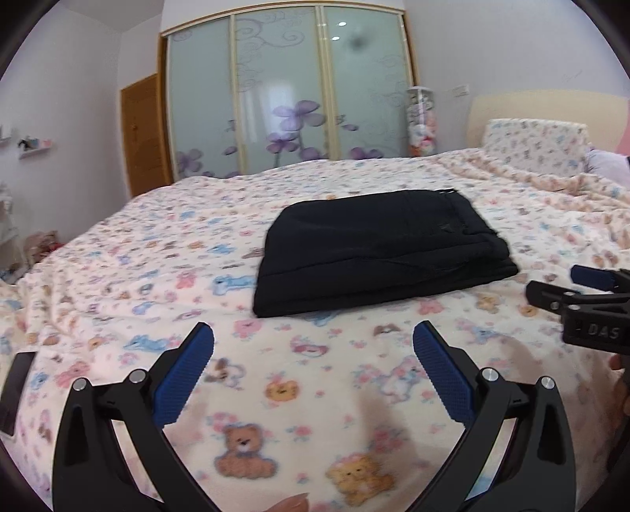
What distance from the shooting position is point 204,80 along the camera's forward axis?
1.693 metres

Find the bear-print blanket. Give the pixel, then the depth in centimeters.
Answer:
[157, 252], 39.4 centimeters

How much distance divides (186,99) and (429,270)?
2.590 m

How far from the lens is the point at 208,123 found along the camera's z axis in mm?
1901

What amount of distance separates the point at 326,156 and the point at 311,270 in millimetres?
2145

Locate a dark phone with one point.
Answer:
[15, 390]

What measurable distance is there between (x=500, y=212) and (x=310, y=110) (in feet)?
6.605

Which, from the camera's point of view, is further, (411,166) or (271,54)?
(271,54)

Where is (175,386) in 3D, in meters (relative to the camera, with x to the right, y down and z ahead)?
(-0.049, 0.045, 0.065)

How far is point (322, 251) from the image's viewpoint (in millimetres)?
256

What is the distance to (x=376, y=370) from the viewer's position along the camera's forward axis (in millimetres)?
151

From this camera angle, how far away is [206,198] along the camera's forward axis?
78.6 cm

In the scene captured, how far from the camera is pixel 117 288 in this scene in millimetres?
285

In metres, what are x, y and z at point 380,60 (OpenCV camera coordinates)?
(0.656, -1.947, 1.732)

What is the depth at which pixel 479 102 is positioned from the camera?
1.075m

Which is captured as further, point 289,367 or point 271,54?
point 271,54

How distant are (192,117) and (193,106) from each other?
110 millimetres

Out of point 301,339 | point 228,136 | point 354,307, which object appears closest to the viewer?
point 301,339

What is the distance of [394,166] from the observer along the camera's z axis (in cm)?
107.7
